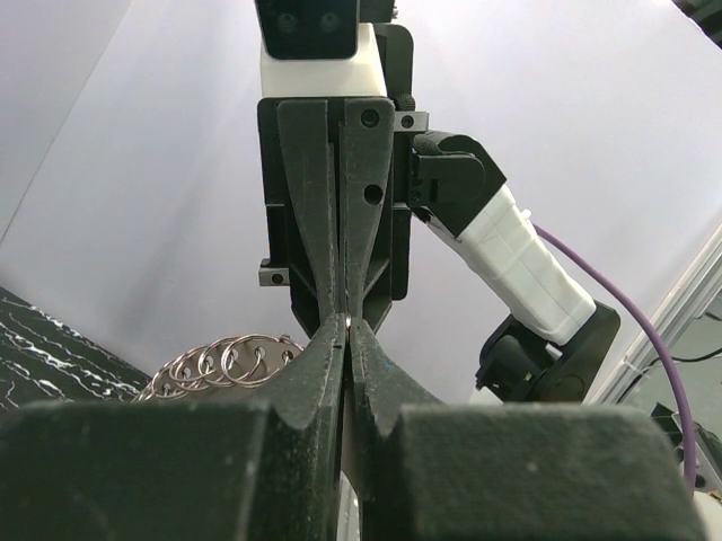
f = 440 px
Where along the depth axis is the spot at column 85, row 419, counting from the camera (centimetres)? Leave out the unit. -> 3.3
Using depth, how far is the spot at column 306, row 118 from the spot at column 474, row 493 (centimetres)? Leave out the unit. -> 17.8
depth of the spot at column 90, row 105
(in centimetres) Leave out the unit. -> 73.8
